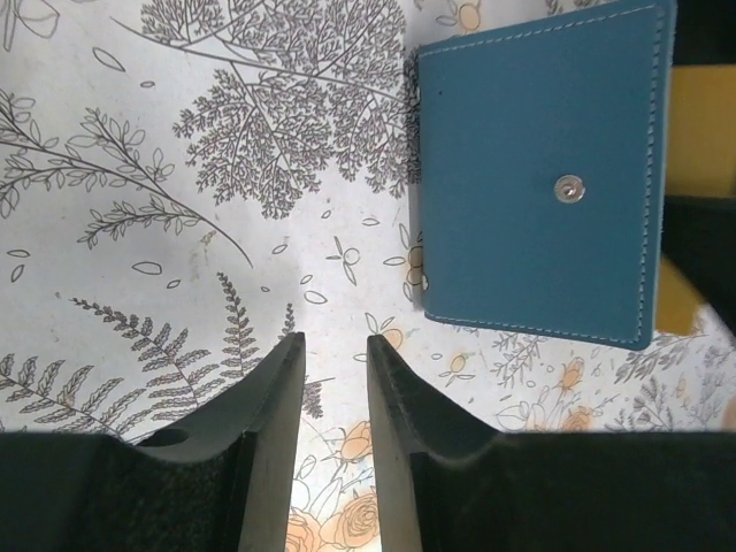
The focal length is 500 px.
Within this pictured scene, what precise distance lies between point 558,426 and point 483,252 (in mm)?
156

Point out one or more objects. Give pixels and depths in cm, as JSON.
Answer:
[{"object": "tan-orange card", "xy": [711, 121], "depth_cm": 14.5}]

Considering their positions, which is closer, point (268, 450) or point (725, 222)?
point (268, 450)

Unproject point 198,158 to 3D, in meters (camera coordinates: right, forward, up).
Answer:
(-0.053, 0.150, 0.036)

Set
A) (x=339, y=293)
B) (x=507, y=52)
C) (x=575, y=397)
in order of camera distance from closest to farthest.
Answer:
(x=507, y=52)
(x=339, y=293)
(x=575, y=397)

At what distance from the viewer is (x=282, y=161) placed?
165 millimetres

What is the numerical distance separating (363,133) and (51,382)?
130 mm

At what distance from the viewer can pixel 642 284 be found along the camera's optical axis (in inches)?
5.85

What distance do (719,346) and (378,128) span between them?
34.3cm

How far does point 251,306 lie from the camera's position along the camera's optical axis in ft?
0.554

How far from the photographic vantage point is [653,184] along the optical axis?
14.1 centimetres

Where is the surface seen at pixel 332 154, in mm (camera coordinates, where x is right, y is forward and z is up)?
(-13, 175, 43)

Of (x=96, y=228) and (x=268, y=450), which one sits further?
(x=96, y=228)

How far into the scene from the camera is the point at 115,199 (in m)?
0.139

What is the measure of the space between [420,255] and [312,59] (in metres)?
0.086

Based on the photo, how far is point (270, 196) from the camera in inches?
6.50

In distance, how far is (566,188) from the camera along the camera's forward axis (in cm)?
15.6

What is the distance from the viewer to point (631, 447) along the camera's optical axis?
33 millimetres
